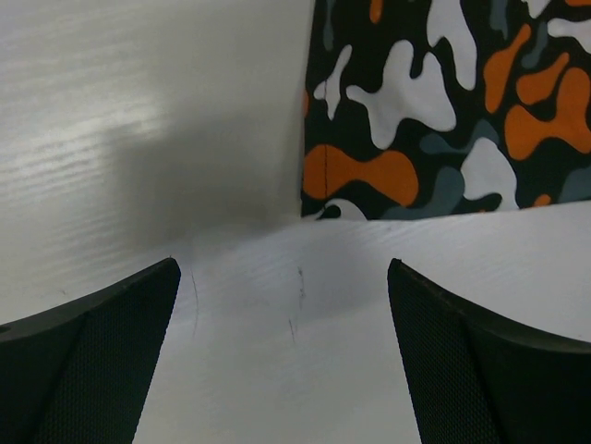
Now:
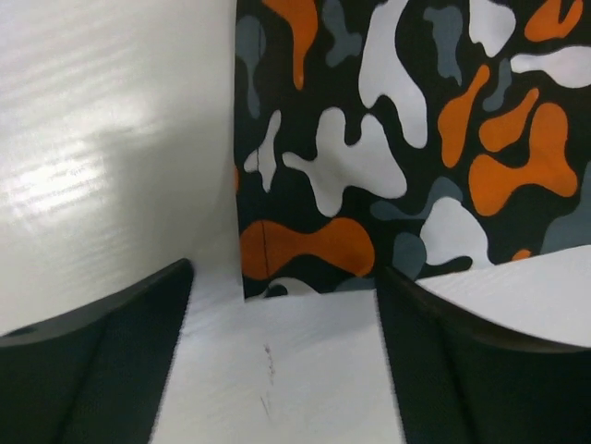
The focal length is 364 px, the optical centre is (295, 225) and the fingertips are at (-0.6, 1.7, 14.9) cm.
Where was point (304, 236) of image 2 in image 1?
[359, 163]
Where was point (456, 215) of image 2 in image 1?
[493, 154]
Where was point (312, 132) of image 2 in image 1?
[379, 65]
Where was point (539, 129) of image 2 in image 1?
[566, 90]
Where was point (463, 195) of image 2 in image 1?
[499, 139]
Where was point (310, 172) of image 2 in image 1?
[370, 105]
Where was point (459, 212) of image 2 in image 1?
[495, 152]
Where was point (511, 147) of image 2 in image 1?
[541, 102]
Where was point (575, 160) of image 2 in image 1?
out of view
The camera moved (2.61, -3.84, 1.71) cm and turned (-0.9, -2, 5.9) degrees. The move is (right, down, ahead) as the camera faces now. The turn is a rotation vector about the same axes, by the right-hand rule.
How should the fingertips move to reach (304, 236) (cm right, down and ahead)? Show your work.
In image 1: (359, 163)
Lens distortion: small
With the camera's turn undone = (359, 163) rotated by (0.9, 2, -5.9) degrees = (365, 150)
Parallax in y = 150 − 236 = -86 px
Pixels from centre = 150 − 225 = -75 px
Depth = (focal length × move down − pixels from centre × move ahead) ÷ parallax = (364 × (-3.84) − (-75) × 1.71) ÷ (-86) = (-1397.76 − (-128.25)) ÷ (-86) = -1269.51 ÷ (-86) = 14.8 cm
Right of the camera = (x − centre x) × depth ÷ focal length = (304 − 295) × 14.8 ÷ 364 = 0.4 cm
Down from the camera = (y − centre y) × depth ÷ focal length = (236 − 225) × 14.8 ÷ 364 = 0.4 cm
From the fingertips = (right, down, depth) − fingertips = (0.4, 0.4, 14.8) − (-0.6, 1.7, 14.9) = (1.0, -1.3, -0.1) cm
Would closing now pinch that exact spot? maybe
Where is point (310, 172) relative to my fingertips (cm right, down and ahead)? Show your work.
In image 1: (370, 105)
Lens distortion: small
With the camera's turn undone = (370, 105) rotated by (0.9, 2, -5.9) degrees = (371, 90)
Parallax in y = 90 − 172 = -82 px
Pixels from centre = 90 − 225 = -135 px
Depth = (focal length × move down − pixels from centre × move ahead) ÷ parallax = (364 × (-3.84) − (-135) × 1.71) ÷ (-82) = (-1397.76 − (-230.85)) ÷ (-82) = -1166.91 ÷ (-82) = 14.2 cm
Right of the camera = (x − centre x) × depth ÷ focal length = (310 − 295) × 14.2 ÷ 364 = 0.6 cm
Down from the camera = (y − centre y) × depth ÷ focal length = (172 − 225) × 14.2 ÷ 364 = -2.1 cm
From the fingertips = (right, down, depth) − fingertips = (0.6, -2.1, 14.2) − (-0.6, 1.7, 14.9) = (1.2, -3.8, -0.7) cm
Would closing now pinch that exact spot? no
